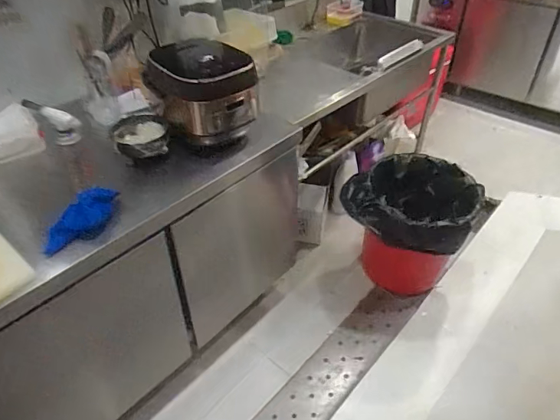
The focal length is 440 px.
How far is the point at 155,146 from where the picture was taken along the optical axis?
127.0cm

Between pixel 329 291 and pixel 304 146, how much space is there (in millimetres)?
680

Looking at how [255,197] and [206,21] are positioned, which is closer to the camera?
[206,21]

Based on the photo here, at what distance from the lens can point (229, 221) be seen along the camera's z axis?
7.631ft

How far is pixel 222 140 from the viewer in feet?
4.384

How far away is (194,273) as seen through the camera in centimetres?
246.4

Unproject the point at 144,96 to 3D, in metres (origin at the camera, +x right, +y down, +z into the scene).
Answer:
(-0.478, -0.398, 1.535)

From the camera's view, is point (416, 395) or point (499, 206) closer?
point (416, 395)

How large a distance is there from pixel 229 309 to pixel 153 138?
1413mm

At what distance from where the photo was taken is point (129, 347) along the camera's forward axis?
1.463m

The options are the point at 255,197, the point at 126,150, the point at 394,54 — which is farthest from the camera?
the point at 255,197

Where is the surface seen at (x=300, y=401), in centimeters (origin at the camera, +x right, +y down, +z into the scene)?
(7.5, 69.6, 158.0)

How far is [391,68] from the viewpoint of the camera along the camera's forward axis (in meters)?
1.871

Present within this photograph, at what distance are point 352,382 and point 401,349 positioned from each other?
11.48 inches

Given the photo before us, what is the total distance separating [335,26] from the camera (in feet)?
8.040

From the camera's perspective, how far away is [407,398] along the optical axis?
1633 mm

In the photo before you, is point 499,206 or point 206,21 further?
point 499,206

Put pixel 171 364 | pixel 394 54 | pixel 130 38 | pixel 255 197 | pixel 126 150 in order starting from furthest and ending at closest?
pixel 255 197 → pixel 394 54 → pixel 130 38 → pixel 171 364 → pixel 126 150

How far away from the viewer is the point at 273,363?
1.706m

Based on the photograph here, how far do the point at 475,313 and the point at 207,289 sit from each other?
139.0 centimetres

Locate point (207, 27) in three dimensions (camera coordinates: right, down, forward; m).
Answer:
(-0.293, -0.740, 1.773)

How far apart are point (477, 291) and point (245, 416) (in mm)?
1136

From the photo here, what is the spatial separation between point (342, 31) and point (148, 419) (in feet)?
6.864
